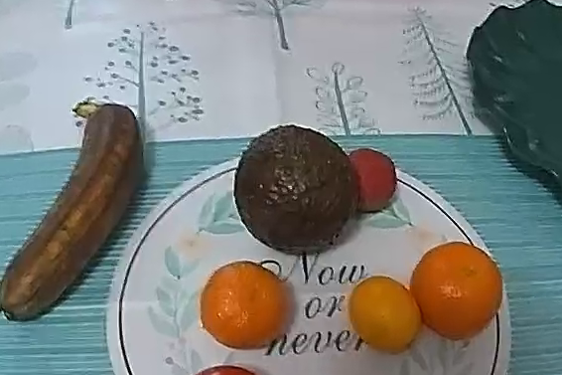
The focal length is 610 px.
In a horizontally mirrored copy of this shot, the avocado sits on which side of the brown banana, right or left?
left
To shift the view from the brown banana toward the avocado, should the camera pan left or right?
right
